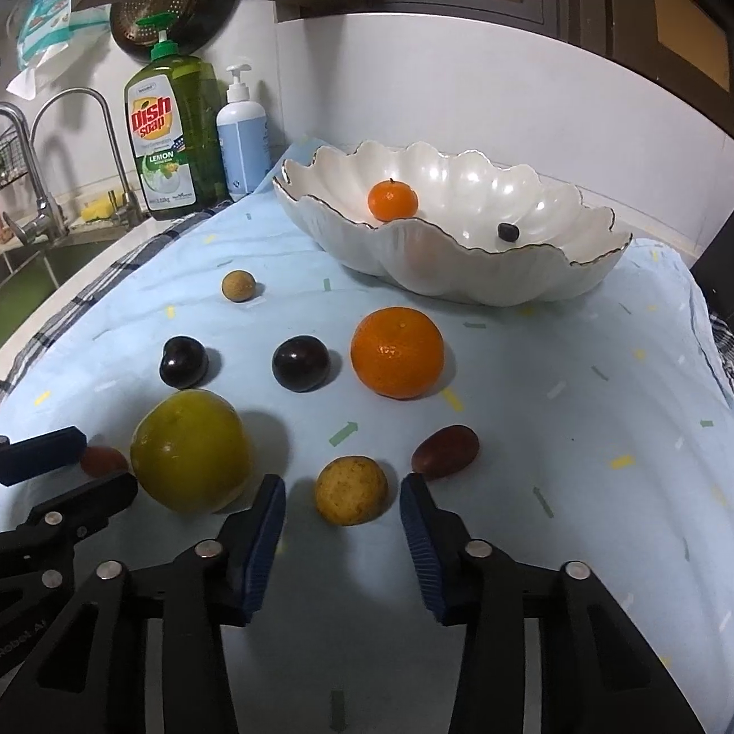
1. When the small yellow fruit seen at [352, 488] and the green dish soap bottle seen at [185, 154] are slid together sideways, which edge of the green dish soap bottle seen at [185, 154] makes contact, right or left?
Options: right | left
right
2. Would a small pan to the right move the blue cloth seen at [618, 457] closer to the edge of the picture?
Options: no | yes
no
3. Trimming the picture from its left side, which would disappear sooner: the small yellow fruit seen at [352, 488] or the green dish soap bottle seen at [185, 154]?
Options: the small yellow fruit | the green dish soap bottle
the green dish soap bottle
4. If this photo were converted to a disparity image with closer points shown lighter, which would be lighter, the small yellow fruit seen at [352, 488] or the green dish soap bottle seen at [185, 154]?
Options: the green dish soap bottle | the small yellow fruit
the small yellow fruit
